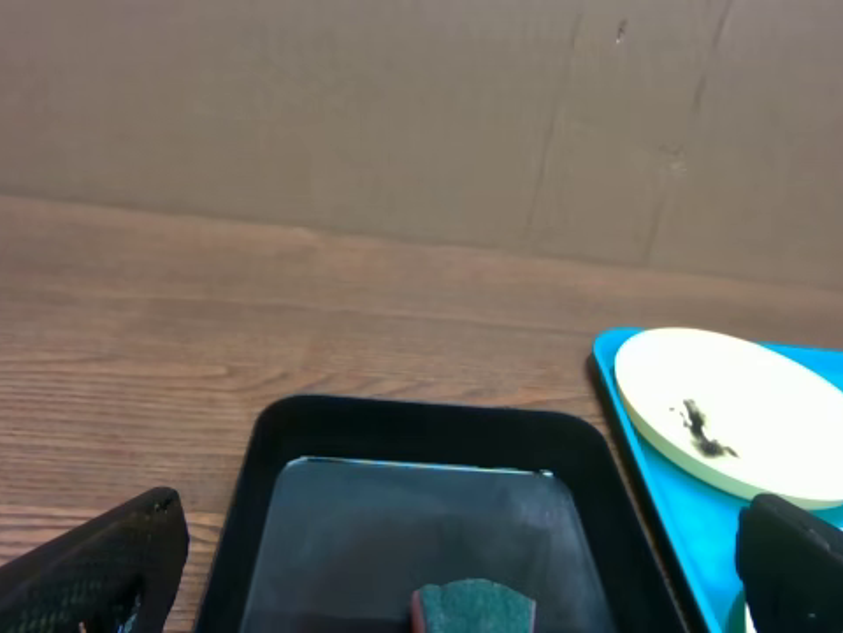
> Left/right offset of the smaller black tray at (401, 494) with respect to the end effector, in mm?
Close to 34 mm left.
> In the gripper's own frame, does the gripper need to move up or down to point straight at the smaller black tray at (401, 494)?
It's down.
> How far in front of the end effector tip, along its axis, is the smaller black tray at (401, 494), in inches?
Still 6.5 in.
